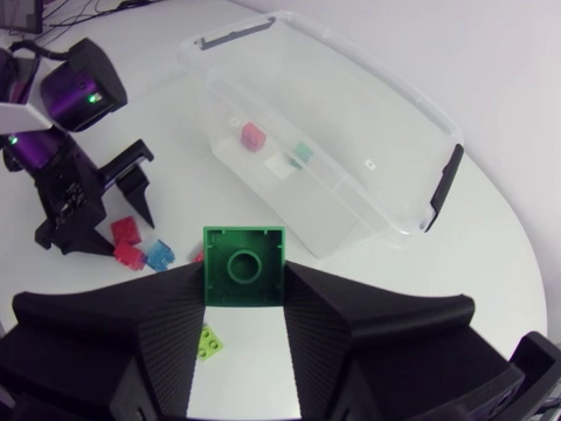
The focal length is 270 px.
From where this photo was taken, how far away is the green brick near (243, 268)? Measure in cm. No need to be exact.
10cm
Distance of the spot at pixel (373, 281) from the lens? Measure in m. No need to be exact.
0.34m
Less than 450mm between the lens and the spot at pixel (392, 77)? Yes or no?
yes
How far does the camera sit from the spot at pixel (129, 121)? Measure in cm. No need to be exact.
37cm
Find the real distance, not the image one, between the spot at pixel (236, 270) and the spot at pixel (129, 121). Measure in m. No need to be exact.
0.40m
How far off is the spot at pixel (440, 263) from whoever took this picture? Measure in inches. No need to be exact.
15in
